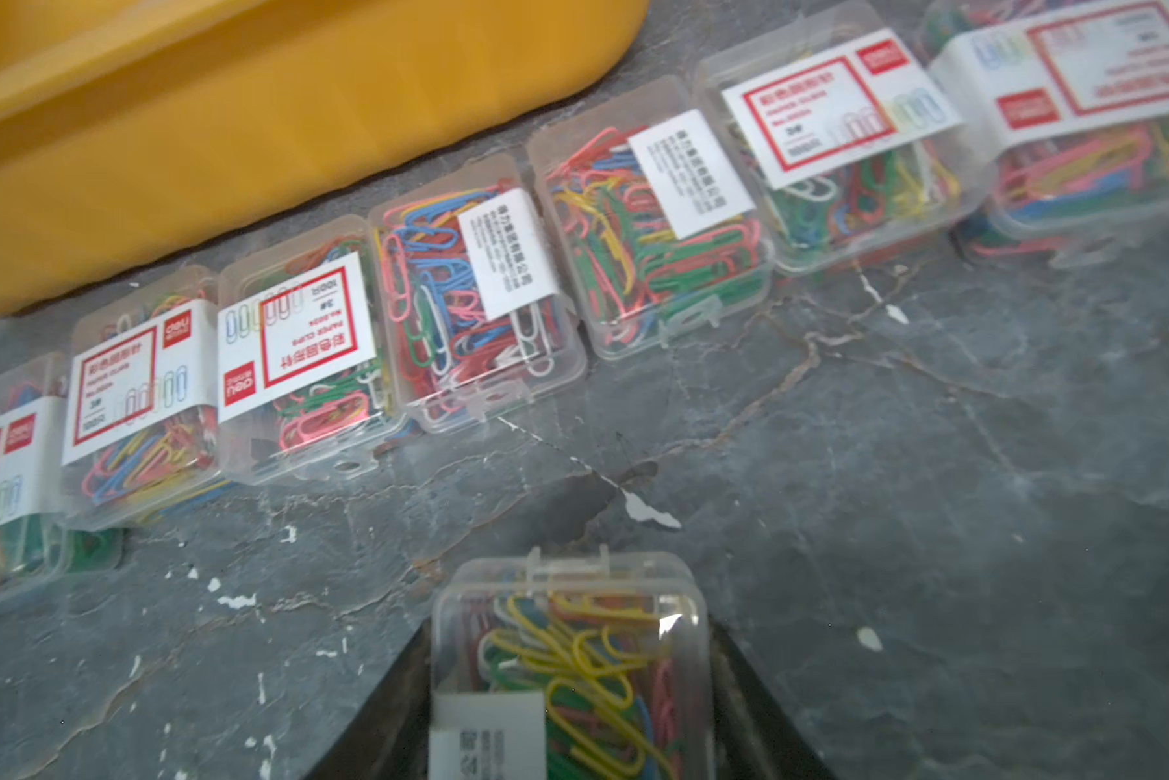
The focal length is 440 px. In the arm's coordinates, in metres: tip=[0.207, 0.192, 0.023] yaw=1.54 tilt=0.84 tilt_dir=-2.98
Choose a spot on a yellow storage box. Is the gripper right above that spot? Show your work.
Yellow storage box: pixel (153, 123)
Where the gripper would land: (574, 638)
Offset right in the image ~ -0.111 m
Offset up in the image ~ 0.118 m
Image right, in the arm's axes = (cos(yaw), sin(yaw)) = (cos(1.54), sin(1.54)) = (0.031, 1.000)
Image up, in the arm's axes = (-sin(yaw), cos(yaw)) = (-1.000, 0.031)
Move = offset right * image right + offset up * image up = -0.111 * (0.031, 1.000) + 0.118 * (-1.000, 0.031) = (-0.121, -0.107) m
Goal = tip + move = (0.207, 0.192) + (-0.121, -0.107) = (0.086, 0.085) m
Distance to move = sqrt((-0.121)**2 + (-0.107)**2) = 0.162 m
Lined up (within 0.02 m)? 0.162 >= 0.02, so no
